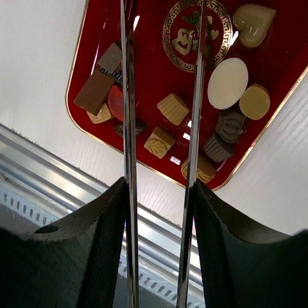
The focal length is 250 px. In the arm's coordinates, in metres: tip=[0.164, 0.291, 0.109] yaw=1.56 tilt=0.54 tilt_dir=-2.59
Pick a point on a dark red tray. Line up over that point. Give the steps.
Dark red tray: pixel (151, 38)
Where the gripper would land: (192, 133)
Gap right in the picture ≈ -0.038 m
Gap up in the picture ≈ 0.080 m
Picture right, in the arm's axes = (cos(yaw), sin(yaw)) = (cos(1.56), sin(1.56)) = (0.011, 1.000)
Picture up, in the arm's axes = (-sin(yaw), cos(yaw)) = (-1.000, 0.011)
Move = gap right × picture right + gap up × picture up = -0.038 × (0.011, 1.000) + 0.080 × (-1.000, 0.011) = (-0.080, -0.037) m
New position = tip + move = (0.164, 0.291) + (-0.080, -0.037) = (0.084, 0.254) m
Distance to move = √((-0.080)² + (-0.037)²) = 0.088 m
Already lined up (within 0.02 m)? 0.088 ≥ 0.02, so no
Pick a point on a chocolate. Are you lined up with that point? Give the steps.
Chocolate: pixel (228, 82)
Where the gripper would land: (192, 133)
Gap right in the picture ≈ 0.027 m
Gap up in the picture ≈ 0.050 m
Picture right, in the arm's axes = (cos(yaw), sin(yaw)) = (cos(1.56), sin(1.56)) = (0.011, 1.000)
Picture up, in the arm's axes = (-sin(yaw), cos(yaw)) = (-1.000, 0.011)
Move = gap right × picture right + gap up × picture up = 0.027 × (0.011, 1.000) + 0.050 × (-1.000, 0.011) = (-0.050, 0.028) m
New position = tip + move = (0.164, 0.291) + (-0.050, 0.028) = (0.114, 0.319) m
Distance to move = √((-0.050)² + 0.028²) = 0.057 m
Lined up (within 0.02 m)? 0.057 ≥ 0.02, so no
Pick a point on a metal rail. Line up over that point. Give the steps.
Metal rail: pixel (35, 167)
Where the gripper would land: (192, 133)
Gap right in the picture ≈ -0.196 m
Gap up in the picture ≈ -0.067 m
Picture right, in the arm's axes = (cos(yaw), sin(yaw)) = (cos(1.56), sin(1.56)) = (0.011, 1.000)
Picture up, in the arm's axes = (-sin(yaw), cos(yaw)) = (-1.000, 0.011)
Move = gap right × picture right + gap up × picture up = -0.196 × (0.011, 1.000) + (-0.067) × (-1.000, 0.011) = (0.065, -0.197) m
New position = tip + move = (0.164, 0.291) + (0.065, -0.197) = (0.229, 0.094) m
Distance to move = √(0.065² + (-0.197)²) = 0.207 m
Already lined up (within 0.02 m)? 0.207 ≥ 0.02, so no
